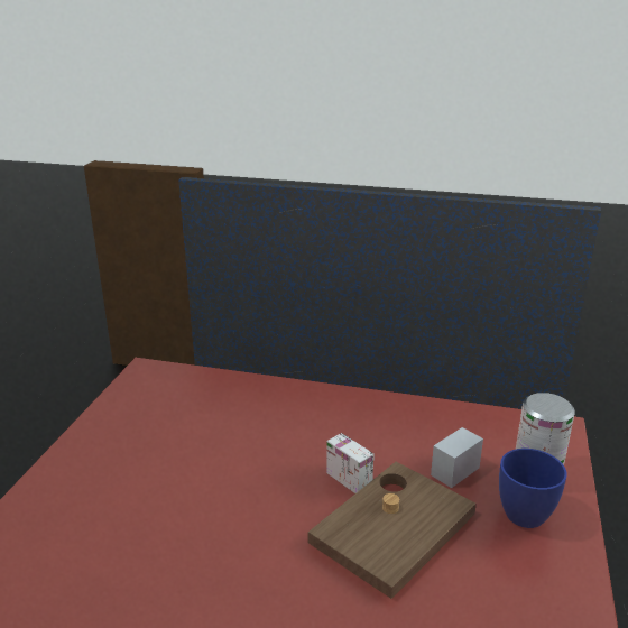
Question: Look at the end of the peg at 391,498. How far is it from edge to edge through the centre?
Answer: 2.1 centimetres

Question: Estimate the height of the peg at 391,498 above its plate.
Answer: 1.5 centimetres

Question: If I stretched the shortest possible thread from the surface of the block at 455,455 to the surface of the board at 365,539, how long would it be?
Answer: 2.3 centimetres

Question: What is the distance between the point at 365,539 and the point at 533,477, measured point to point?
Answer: 24.8 centimetres

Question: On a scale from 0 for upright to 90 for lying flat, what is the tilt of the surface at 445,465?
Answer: 0°

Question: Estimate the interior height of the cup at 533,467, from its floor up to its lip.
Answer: 7.0 centimetres

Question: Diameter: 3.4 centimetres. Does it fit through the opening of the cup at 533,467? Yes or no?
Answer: yes

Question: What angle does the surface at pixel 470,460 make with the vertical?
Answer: 0°

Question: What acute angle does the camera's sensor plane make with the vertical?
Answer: 27°

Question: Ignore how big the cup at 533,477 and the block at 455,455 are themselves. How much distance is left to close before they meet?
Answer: 5.7 centimetres

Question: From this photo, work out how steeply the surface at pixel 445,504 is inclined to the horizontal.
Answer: 0°

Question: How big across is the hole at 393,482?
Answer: 3.7 centimetres

